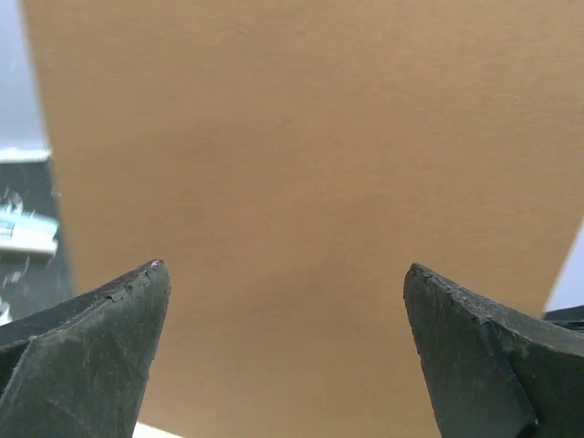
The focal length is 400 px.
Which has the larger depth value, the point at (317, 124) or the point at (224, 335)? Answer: the point at (224, 335)
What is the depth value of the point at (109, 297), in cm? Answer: 10.4 cm
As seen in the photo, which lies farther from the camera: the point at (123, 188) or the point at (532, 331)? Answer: the point at (123, 188)
